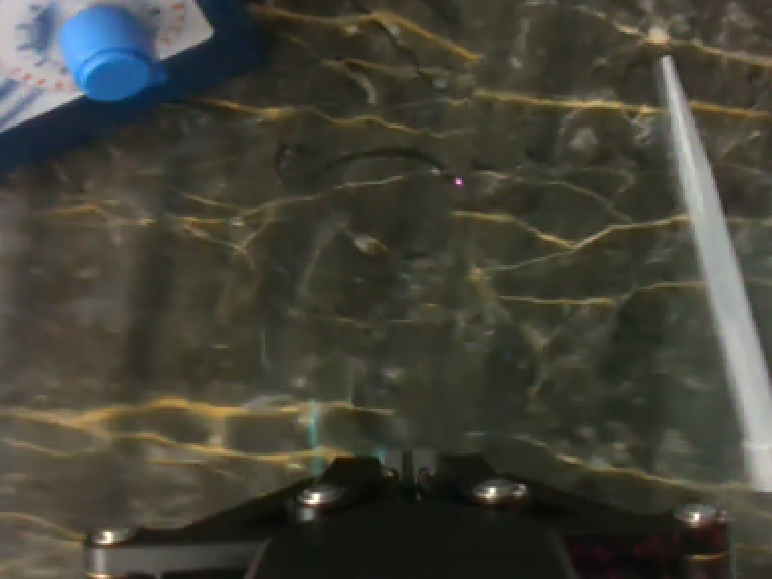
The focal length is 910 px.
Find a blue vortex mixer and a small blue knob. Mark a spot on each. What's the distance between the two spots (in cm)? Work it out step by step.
Blue vortex mixer: at (7, 5), depth ≈ 21.9 cm
Small blue knob: at (106, 43), depth ≈ 22.6 cm
Offset across the image ≈ 2.3 cm
Depth offset = 22.6 - 21.9 = 0.7 cm
Distance = sqrt(offset across the image^2 + depth offset^2) = sqrt(2.3^2 + 0.7^2) = 2.4 cm
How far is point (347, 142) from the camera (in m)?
0.29
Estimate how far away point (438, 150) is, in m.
0.29
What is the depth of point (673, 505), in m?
0.31
